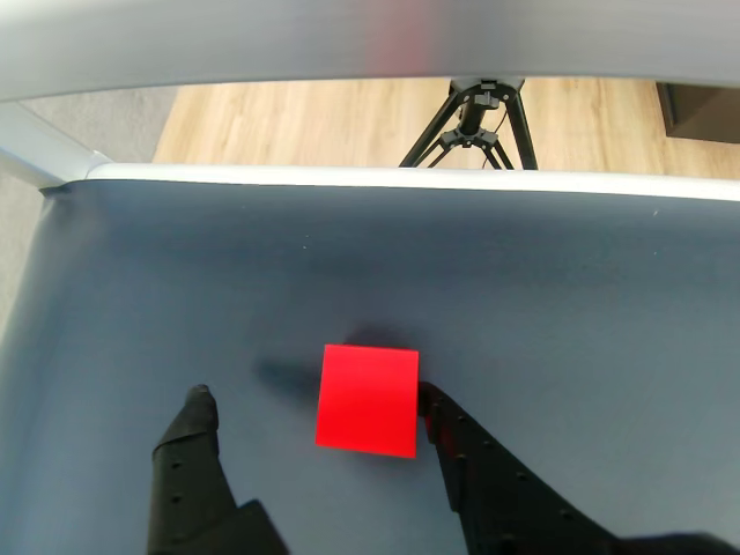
**I want to know how far the point at [279, 118] is from the camera. I need it in millimeters. No need to be exact. Answer in a sentence.**
From where the picture was taken, the point at [279, 118] is about 848 millimeters away.

**how far away is the point at [83, 176] from the camera in this shot
I need it in millimeters. No need to be exact. Answer in a sentence.**
The depth at the point at [83, 176] is 120 millimeters.

**Would you say the point at [81, 186] is behind the point at [687, 433], depth-wise, from the camera's view? Reply YES or NO.**
YES

**How far off is the point at [356, 97] from the point at [687, 433] (millimeters)? No need to be exact. Answer in a sentence.**
The point at [356, 97] lies at a distance from the point at [687, 433] of about 947 millimeters.

**At what distance from the camera does the point at [356, 97] appear (millimeters)? No need to be exact. Answer in a sentence.**
The z-distance from the camera to the point at [356, 97] is 832 millimeters.

**Farther one, the point at [273, 96] or the point at [219, 219]? Answer in a sentence.**
Checking the point at [273, 96] against the point at [219, 219], the farther from the camera turns out to be the point at [273, 96].

